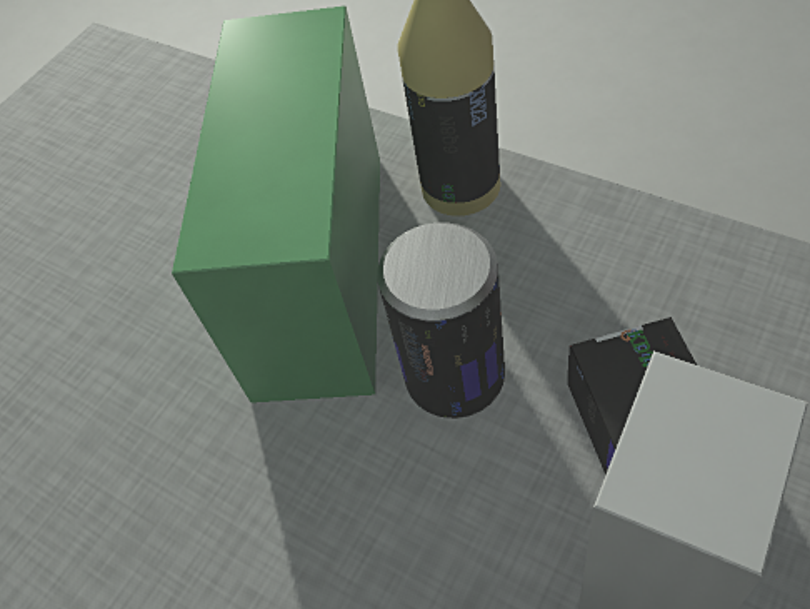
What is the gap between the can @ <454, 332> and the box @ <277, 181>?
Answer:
approximately 2 cm
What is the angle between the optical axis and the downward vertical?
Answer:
approximately 35 degrees
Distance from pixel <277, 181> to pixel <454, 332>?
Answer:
approximately 13 cm
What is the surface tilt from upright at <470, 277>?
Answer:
approximately 90 degrees
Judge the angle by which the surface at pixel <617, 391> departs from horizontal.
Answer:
approximately 0 degrees
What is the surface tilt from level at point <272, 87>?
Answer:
approximately 0 degrees
